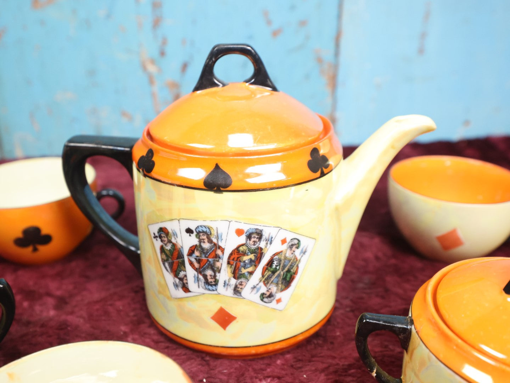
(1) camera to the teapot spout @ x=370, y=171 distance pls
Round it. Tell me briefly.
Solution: Measured from the camera, the teapot spout @ x=370, y=171 is 40 cm away.
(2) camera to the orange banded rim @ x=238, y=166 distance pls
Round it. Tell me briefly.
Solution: Measured from the camera, the orange banded rim @ x=238, y=166 is 36 cm away.
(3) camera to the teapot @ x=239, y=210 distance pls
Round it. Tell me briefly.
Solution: Measured from the camera, the teapot @ x=239, y=210 is 36 cm away.
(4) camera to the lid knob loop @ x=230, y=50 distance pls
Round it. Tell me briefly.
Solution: Measured from the camera, the lid knob loop @ x=230, y=50 is 40 cm away.
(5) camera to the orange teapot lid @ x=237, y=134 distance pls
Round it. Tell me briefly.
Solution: Measured from the camera, the orange teapot lid @ x=237, y=134 is 37 cm away.
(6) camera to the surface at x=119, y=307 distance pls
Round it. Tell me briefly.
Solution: Measured from the camera, the surface at x=119, y=307 is 45 cm away.
